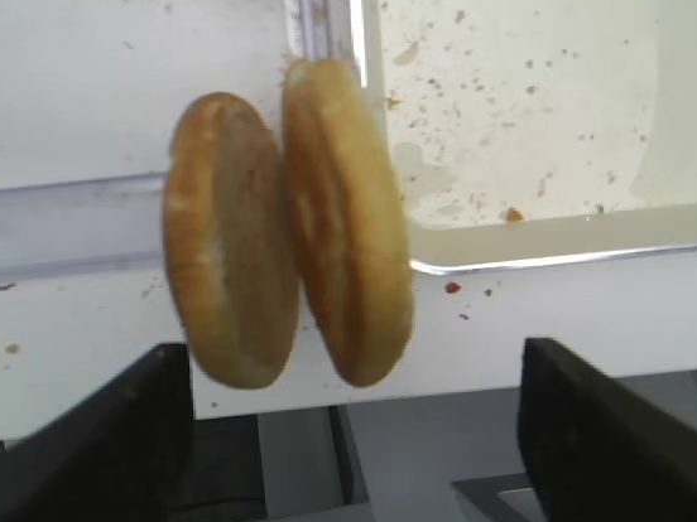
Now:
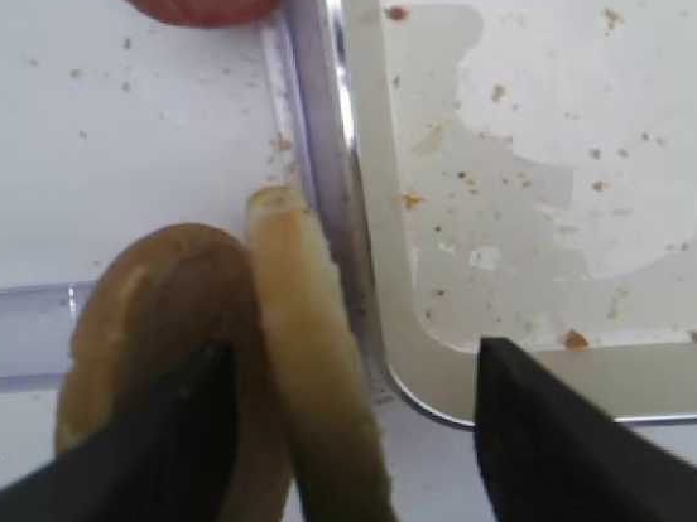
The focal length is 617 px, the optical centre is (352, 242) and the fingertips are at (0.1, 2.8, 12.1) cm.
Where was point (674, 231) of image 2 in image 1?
[584, 124]
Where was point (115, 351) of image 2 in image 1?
[210, 145]
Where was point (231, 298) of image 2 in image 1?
[260, 161]
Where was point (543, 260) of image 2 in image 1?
[490, 150]
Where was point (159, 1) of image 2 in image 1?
out of view
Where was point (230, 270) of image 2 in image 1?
[257, 139]
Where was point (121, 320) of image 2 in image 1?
[211, 127]
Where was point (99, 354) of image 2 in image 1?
[198, 146]
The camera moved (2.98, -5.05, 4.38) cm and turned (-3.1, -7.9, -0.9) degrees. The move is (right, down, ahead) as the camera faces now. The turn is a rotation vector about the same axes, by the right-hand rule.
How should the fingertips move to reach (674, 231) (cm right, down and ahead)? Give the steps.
Match in image 1: (584, 124)
Lens distortion: small
Without the rotation = (584, 124) rotated by (3.1, 7.9, 0.9) degrees = (693, 85)
Shift in y = 85 - 231 = -146 px
Pixels from centre = 85 - 242 = -157 px
Depth = (focal length * move down - pixels from centre * move ahead) / shift = (617 * (-5.05) - (-157) * 4.38) / (-146) = (-3115.85 - (-687.66)) / (-146) = -2428.19 / (-146) = 16.6 cm
Right of the camera = (x - centre x) * depth / focal length = (674 - 352) * 16.6 / 617 = 8.7 cm
Down from the camera = (y - centre y) * depth / focal length = (231 - 242) * 16.6 / 617 = -0.3 cm
Offset = (right, down, depth) - fingertips = (8.7, -0.3, 16.6) - (0.1, 2.8, 12.1) = (8.6, -3.1, 4.5) cm
Between the fingers? no
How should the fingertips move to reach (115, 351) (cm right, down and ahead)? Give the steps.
Match in image 1: (210, 145)
Lens distortion: small
Without the rotation = (210, 145) rotated by (3.1, 7.9, 0.9) degrees = (298, 111)
Shift in y = 111 - 351 = -240 px
Pixels from centre = 111 - 242 = -131 px
Depth = (focal length * move down - pixels from centre * move ahead) / shift = (617 * (-5.05) - (-131) * 4.38) / (-240) = (-3115.85 - (-573.78)) / (-240) = -2542.07 / (-240) = 10.6 cm
Right of the camera = (x - centre x) * depth / focal length = (115 - 352) * 10.6 / 617 = -4.1 cm
Down from the camera = (y - centre y) * depth / focal length = (351 - 242) * 10.6 / 617 = 1.9 cm
Offset = (right, down, depth) - fingertips = (-4.1, 1.9, 10.6) - (0.1, 2.8, 12.1) = (-4.2, -0.9, -1.5) cm
Between the fingers? maybe
